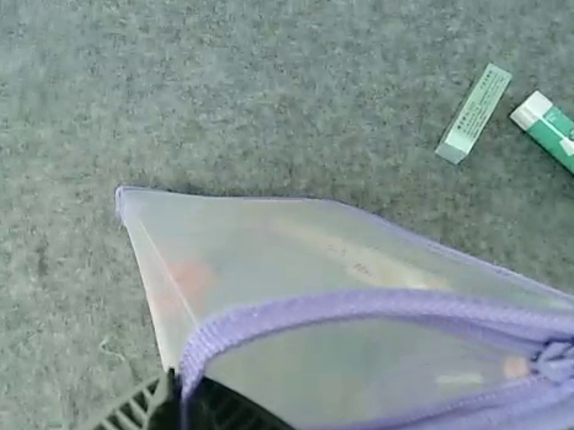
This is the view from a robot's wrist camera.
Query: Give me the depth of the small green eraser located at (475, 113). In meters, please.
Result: Maybe 0.333 m.
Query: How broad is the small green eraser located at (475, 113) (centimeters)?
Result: Somewhere near 1.8 cm.
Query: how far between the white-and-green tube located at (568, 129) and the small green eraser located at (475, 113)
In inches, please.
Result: Approximately 2.1 in.
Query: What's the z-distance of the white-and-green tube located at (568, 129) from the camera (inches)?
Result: I'd say 12.9 in.
